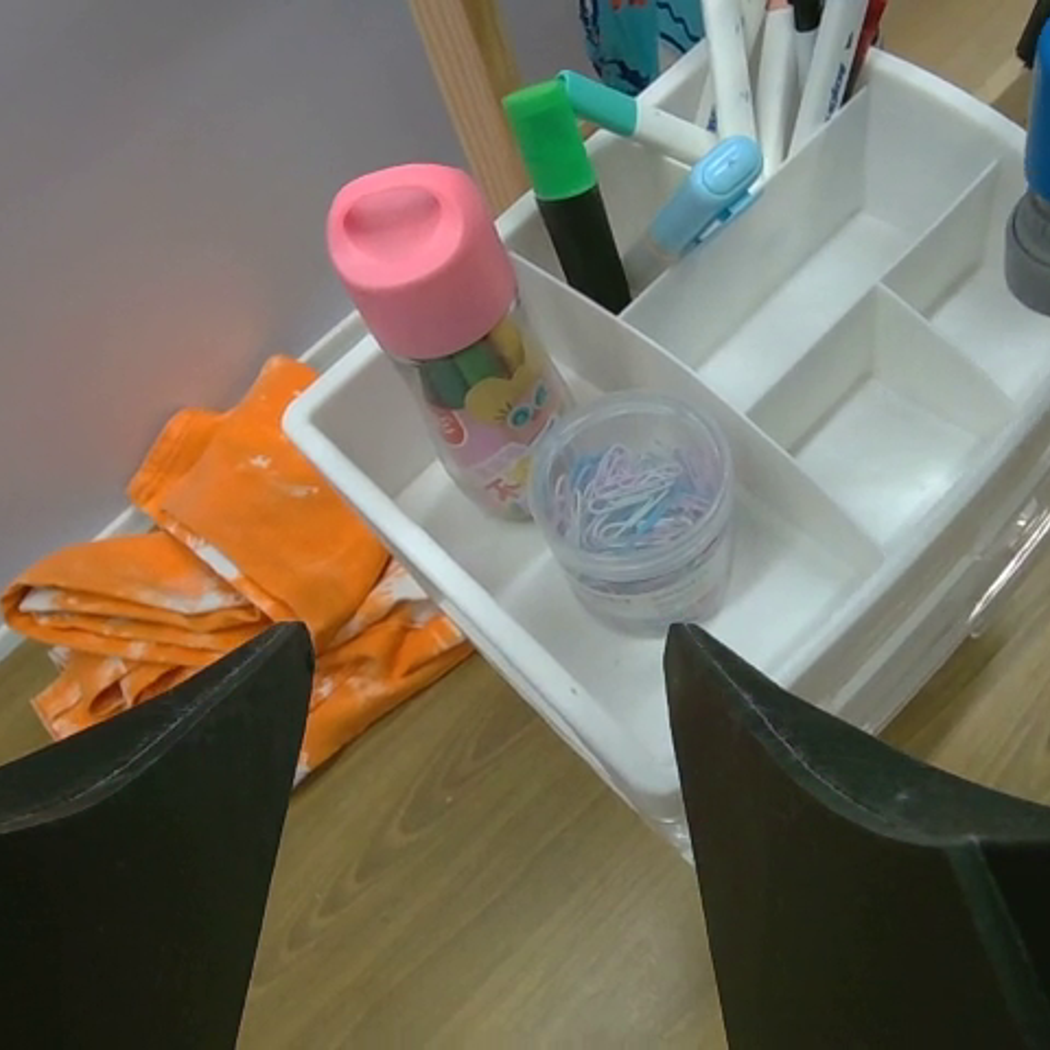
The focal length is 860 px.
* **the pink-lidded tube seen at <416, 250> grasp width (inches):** 1.4
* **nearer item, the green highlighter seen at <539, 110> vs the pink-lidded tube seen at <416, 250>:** pink-lidded tube
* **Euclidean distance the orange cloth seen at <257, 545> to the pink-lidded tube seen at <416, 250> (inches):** 12.7
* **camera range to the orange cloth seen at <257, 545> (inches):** 19.5
